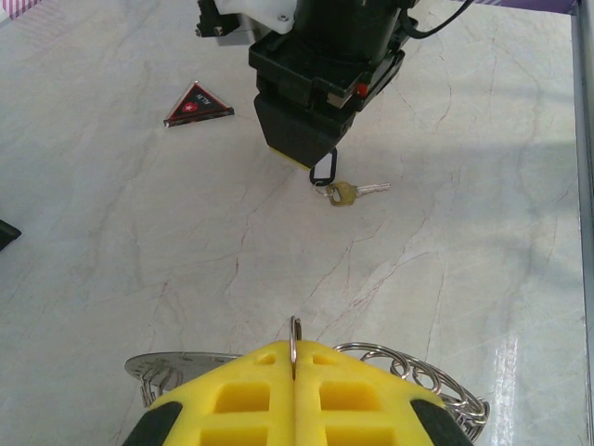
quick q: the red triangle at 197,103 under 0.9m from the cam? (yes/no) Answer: yes
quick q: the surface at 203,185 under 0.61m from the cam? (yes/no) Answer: yes
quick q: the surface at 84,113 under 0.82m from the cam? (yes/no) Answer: yes
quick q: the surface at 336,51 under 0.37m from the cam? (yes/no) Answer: yes
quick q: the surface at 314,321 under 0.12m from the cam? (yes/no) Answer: no
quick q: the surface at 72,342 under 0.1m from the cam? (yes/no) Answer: no
